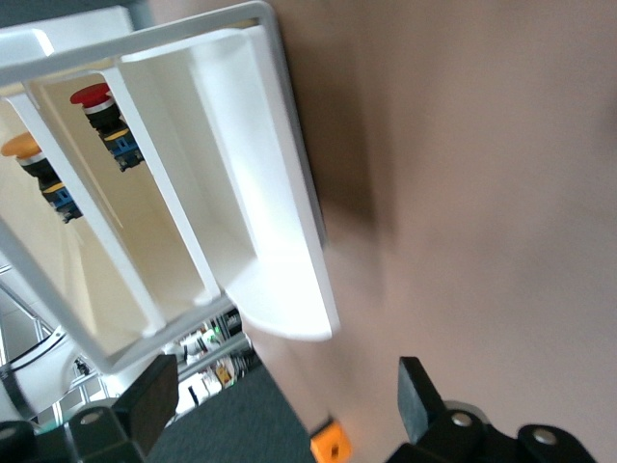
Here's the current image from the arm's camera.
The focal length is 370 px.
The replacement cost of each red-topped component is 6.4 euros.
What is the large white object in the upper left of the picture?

It is a tray divided into compartments.

The point at (294,179) and the point at (517,66): which is further from the camera?

The point at (294,179)

How far away from the viewer does the point at (381,155) sit?

About 308 millimetres

Pick the nearer of the red-capped at (96,102) and the point at (365,313).

The red-capped at (96,102)

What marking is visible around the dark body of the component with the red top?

A yellow band

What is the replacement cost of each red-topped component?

The replacement cost of each one is 6.4 euros.

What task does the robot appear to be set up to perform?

Sorting push-button switches

farther from camera: the yellow-capped switch at (29,155) or the spot at (279,212)?

The spot at (279,212)

